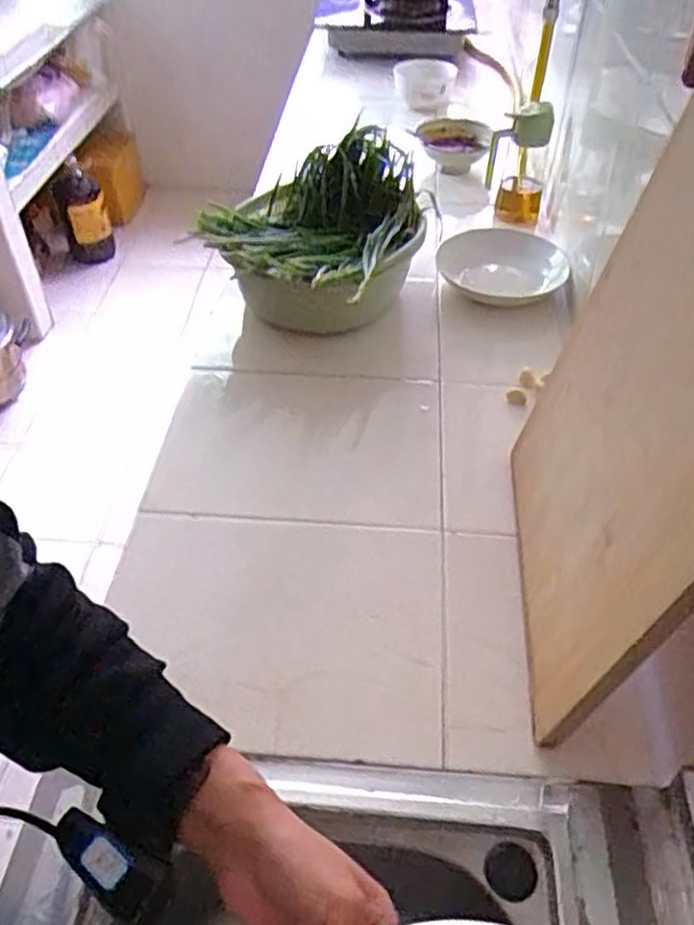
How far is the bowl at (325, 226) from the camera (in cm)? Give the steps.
Endpoints: (234, 275), (414, 167)
Physical size ≈ 29.9 cm
Size in the image = √((414 - 234)² + (275 - 167)²) = 210 px
Focal length ≈ 730 px
Depth = focal length · physical size / size in the image = 730 · 29.9 / 210 = 103.9 cm
